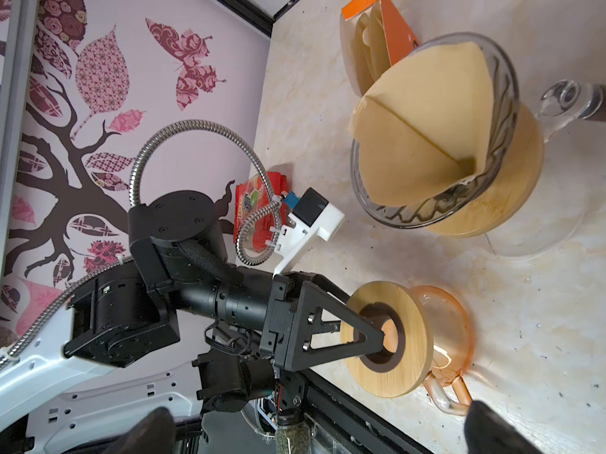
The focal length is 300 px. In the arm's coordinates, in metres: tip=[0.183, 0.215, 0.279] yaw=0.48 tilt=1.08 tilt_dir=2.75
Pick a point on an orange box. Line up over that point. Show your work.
Orange box: at (378, 39)
Spot straight below the gripper: (548, 368)
Gap right in the picture: about -0.075 m
Gap up in the picture: about 0.333 m
Picture right, in the arm's axes = (cos(yaw), sin(yaw)) = (cos(0.48), sin(0.48)) = (0.887, 0.462)
Picture up, in the arm's axes = (-sin(yaw), cos(yaw)) = (-0.462, 0.887)
Move = gap right * picture right + gap up * picture up = -0.075 * (0.887, 0.462) + 0.333 * (-0.462, 0.887) = (-0.220, 0.261) m
New position = tip + move = (0.183, 0.215) + (-0.220, 0.261) = (-0.037, 0.476) m
Length of the move = sqrt((-0.220)^2 + 0.261^2) = 0.341 m
Lined up before the move (within 0.02 m)? 0.341 >= 0.02, so no
